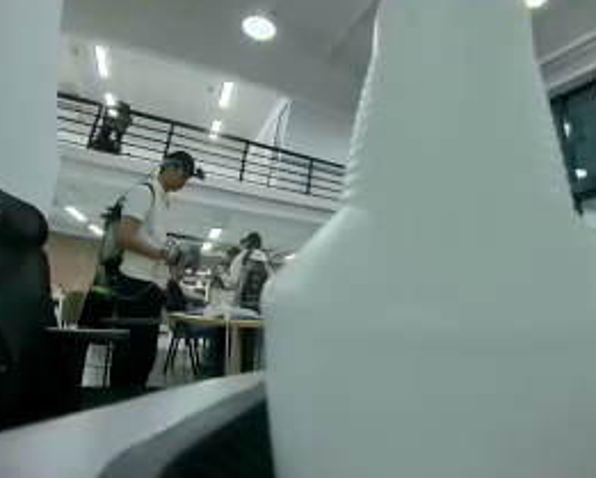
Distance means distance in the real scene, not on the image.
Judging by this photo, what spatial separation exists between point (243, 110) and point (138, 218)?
627.4cm

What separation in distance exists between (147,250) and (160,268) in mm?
150

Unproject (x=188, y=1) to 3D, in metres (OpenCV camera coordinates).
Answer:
(-2.178, -3.875, 5.542)

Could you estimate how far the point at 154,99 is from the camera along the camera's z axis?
7050 mm

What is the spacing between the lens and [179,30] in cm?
575.0

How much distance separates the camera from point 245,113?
7819mm

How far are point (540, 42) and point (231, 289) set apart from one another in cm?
555.1

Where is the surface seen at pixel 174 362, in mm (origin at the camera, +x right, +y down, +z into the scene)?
(-1526, 1441, 4349)

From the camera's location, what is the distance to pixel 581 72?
357.6 cm

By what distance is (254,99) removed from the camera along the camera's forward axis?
23.889 ft

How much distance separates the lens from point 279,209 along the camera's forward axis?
590.2cm

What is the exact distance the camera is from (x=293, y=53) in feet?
20.83

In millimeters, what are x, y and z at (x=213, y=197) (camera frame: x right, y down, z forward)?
(-1308, -613, 5670)

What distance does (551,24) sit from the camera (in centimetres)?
372.6

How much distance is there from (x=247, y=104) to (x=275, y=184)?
2.17 metres

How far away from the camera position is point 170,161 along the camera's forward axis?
228.2 cm
